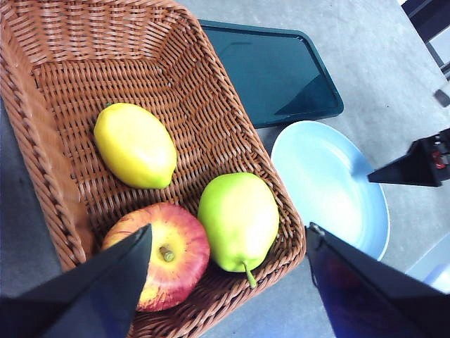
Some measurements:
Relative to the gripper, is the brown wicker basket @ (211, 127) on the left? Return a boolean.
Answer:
true
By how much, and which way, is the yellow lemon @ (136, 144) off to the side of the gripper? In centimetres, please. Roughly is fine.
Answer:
left by 8 centimetres
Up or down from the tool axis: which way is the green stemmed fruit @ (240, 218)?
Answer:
down
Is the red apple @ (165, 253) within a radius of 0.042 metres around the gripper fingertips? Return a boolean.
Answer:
false
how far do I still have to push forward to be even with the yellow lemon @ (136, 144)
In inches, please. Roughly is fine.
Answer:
~5 inches
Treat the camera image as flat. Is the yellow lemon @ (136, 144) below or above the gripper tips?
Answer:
above
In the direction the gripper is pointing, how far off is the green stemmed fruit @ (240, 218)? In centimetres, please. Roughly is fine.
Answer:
~11 centimetres
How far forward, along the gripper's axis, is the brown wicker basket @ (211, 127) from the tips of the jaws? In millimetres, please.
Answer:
~224 millimetres
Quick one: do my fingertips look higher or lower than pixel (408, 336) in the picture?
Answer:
higher
